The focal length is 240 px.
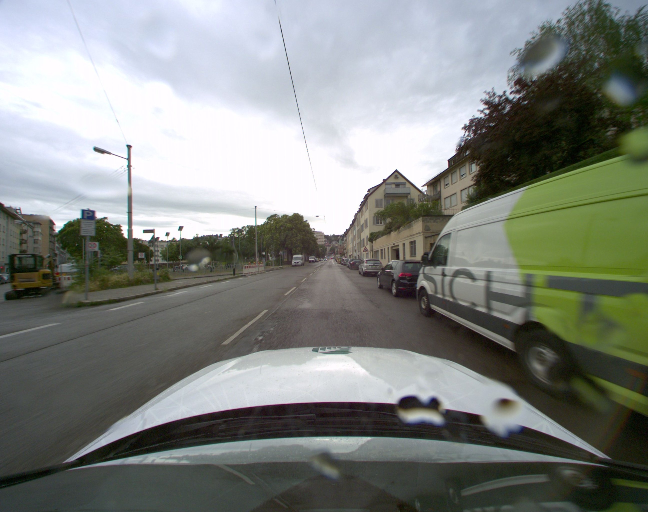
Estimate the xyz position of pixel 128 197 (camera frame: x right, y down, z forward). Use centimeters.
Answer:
(-1395, -394, 1691)

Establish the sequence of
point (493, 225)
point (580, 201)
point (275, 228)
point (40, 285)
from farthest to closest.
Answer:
point (275, 228) → point (40, 285) → point (493, 225) → point (580, 201)

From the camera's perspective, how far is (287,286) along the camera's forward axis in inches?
525

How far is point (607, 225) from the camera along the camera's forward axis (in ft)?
7.24

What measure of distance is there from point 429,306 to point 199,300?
8.33 meters

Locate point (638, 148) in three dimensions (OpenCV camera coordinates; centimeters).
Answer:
(263, -89, 206)

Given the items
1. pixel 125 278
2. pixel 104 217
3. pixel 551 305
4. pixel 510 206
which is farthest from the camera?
pixel 104 217

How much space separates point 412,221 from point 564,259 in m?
19.9

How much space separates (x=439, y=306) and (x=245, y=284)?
1193 cm

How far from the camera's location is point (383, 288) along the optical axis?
11882mm

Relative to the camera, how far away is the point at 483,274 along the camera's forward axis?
3847 mm

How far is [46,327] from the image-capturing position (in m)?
6.04

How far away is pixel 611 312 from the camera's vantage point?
212 cm

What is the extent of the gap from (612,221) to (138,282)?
22.0m

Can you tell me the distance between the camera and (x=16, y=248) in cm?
6206

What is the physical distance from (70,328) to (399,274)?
9.64m

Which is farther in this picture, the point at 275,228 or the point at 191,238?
the point at 275,228

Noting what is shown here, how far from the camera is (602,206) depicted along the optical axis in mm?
2273

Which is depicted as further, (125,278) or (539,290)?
(125,278)

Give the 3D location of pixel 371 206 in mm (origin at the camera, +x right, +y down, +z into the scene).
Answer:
(8098, -9072, 46020)

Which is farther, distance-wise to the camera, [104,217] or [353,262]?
[104,217]

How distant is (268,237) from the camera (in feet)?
182

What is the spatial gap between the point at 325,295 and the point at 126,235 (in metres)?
15.7
